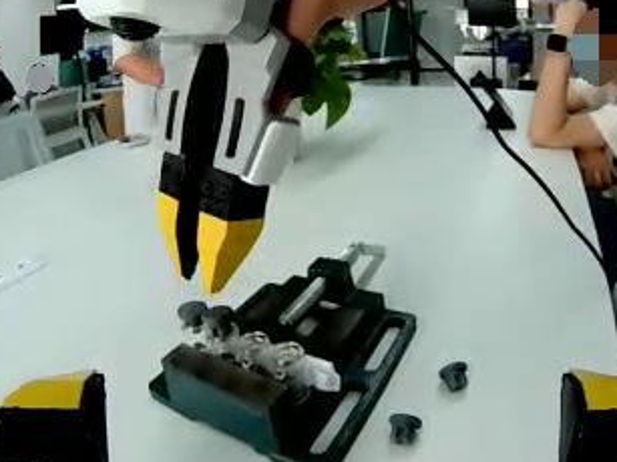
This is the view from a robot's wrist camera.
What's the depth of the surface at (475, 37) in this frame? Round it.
The surface at (475, 37) has a depth from the camera of 4.60 m.
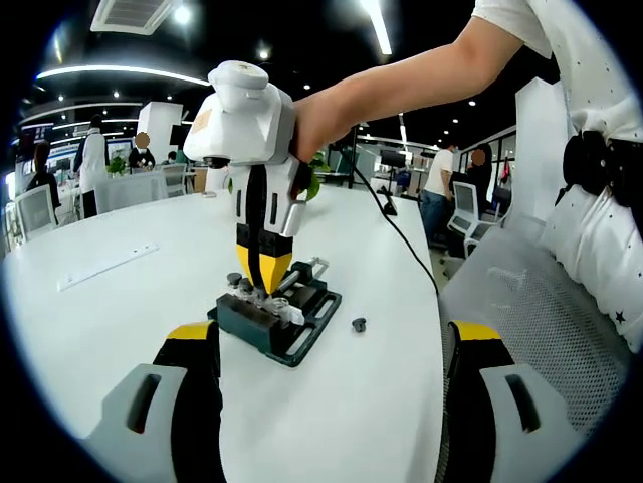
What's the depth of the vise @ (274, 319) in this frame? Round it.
The vise @ (274, 319) has a depth from the camera of 0.20 m.
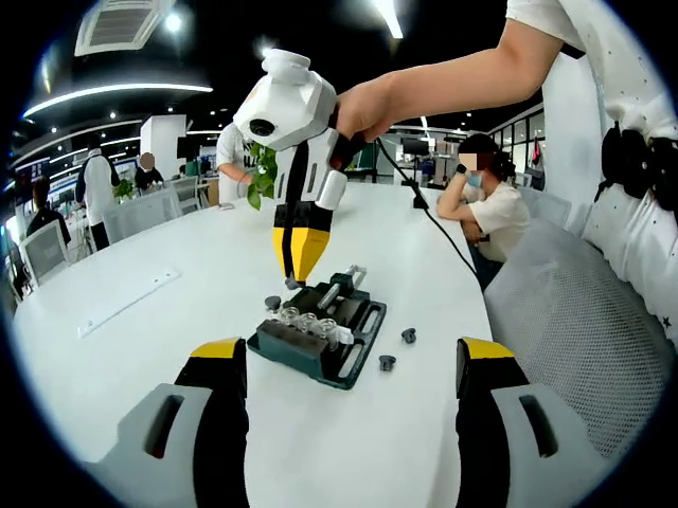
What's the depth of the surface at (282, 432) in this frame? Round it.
The surface at (282, 432) has a depth from the camera of 0.14 m.
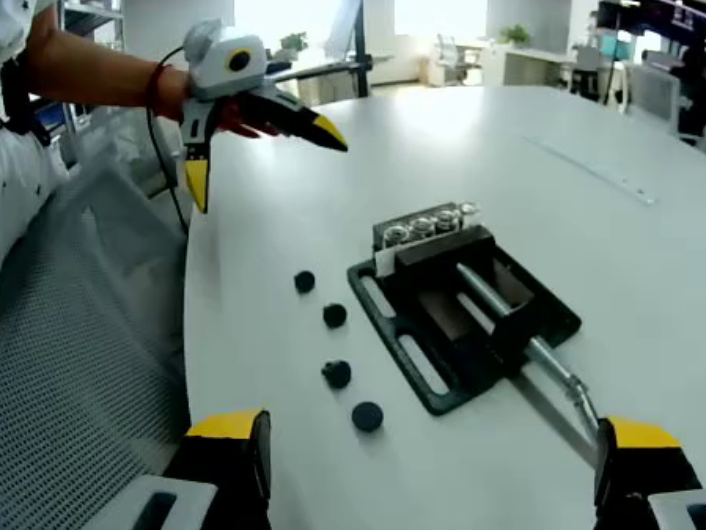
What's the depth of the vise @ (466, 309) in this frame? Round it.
The vise @ (466, 309) has a depth from the camera of 0.22 m.
